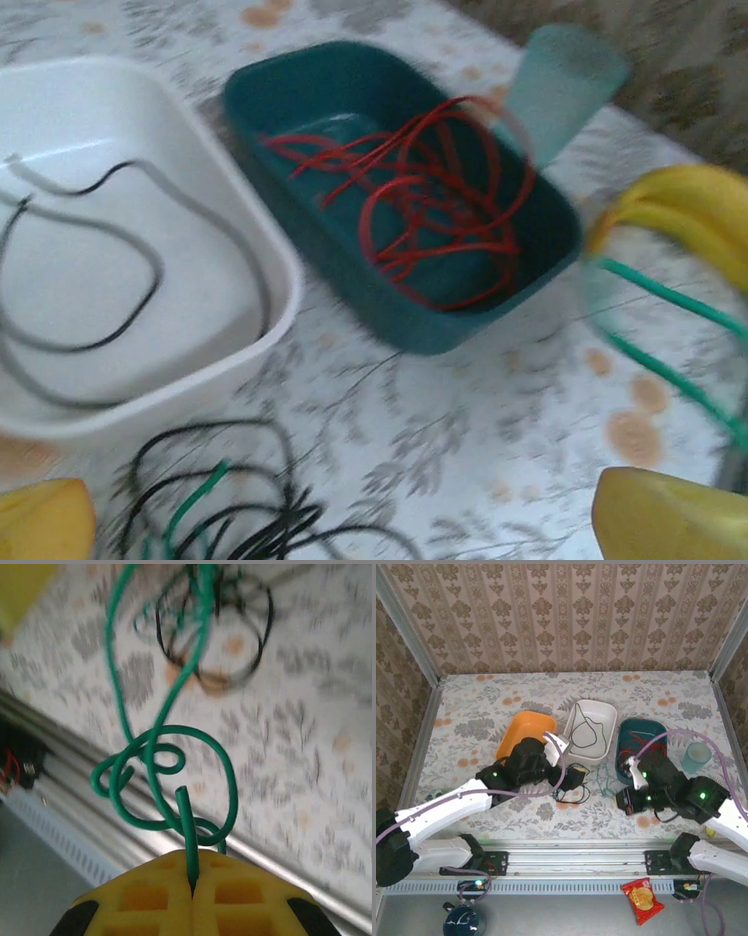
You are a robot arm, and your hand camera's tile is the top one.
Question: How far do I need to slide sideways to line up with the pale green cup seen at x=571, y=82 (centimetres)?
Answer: From here, 17.0 cm to the right.

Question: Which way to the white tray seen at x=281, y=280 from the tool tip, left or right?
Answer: Should be left.

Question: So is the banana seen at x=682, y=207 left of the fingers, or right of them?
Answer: Right.

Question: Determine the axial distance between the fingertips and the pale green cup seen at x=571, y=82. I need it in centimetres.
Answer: About 33.5 cm, forward only.

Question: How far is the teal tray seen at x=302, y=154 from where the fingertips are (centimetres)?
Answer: Looks like 35.2 cm.

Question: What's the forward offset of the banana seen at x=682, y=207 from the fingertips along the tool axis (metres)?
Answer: About 0.336 m.

